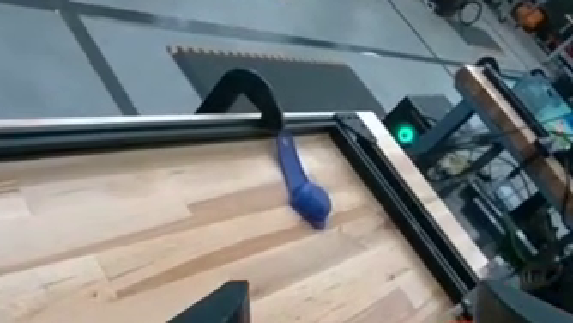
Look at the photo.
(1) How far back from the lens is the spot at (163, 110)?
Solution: 2.11 metres
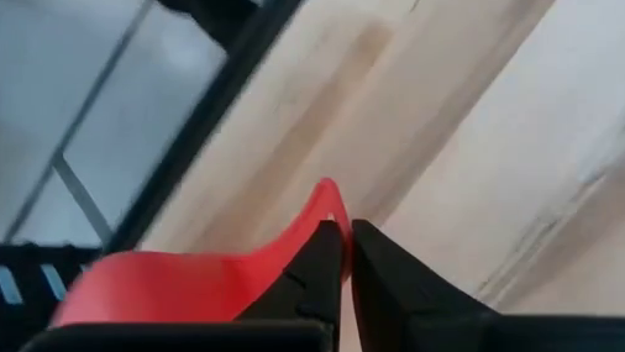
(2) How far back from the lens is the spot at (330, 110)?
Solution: 0.17 metres
